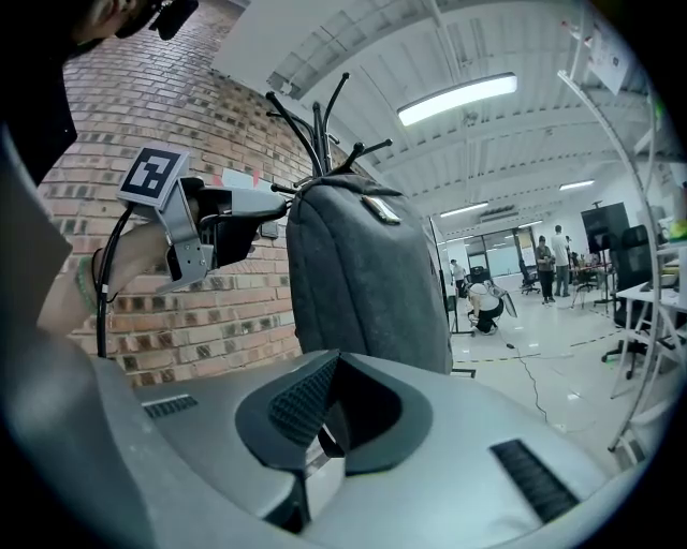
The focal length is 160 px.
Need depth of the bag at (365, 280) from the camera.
Roughly 16.6 centimeters
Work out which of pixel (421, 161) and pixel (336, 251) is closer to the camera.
Pixel (336, 251)
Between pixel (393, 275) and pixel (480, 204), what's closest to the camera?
Pixel (393, 275)
